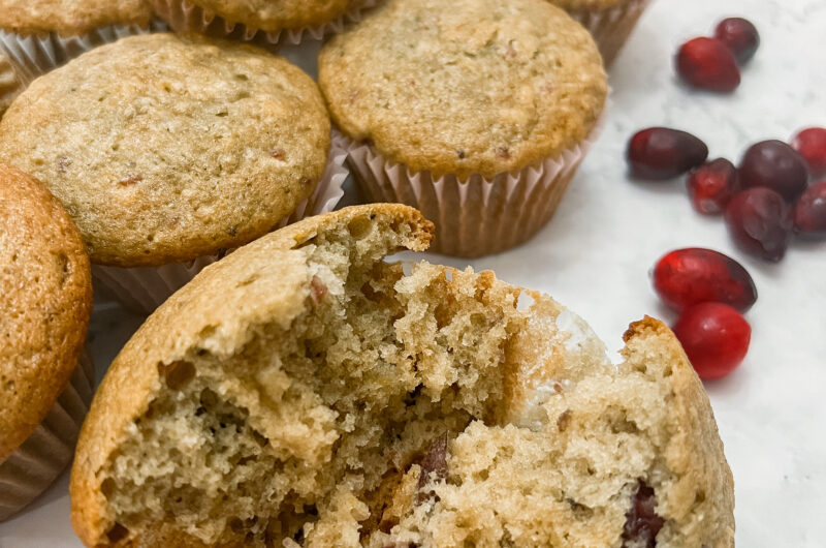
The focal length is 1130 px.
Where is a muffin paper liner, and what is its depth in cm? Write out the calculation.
Position in the image: (472, 198)
Opposite edges: (362, 191), (559, 200)
Apparent span = √((559 - 362)² + (200 - 191)²) = 197 px
Real span ≈ 4.3 cm
Depth = focal length · real span / apparent span = 1130 · 4.3 / 197 = 24.7 cm
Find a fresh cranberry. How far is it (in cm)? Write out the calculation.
Position in the image: (702, 279)
Opposite edges: (654, 272), (756, 288)
Apparent span = √((756 - 654)² + (288 - 272)²) = 103 px
Real span ≈ 2.2 cm
Depth = focal length · real span / apparent span = 1130 · 2.2 / 103 = 24.1 cm
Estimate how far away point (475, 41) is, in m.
0.245
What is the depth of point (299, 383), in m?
0.191
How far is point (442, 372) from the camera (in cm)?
19.8
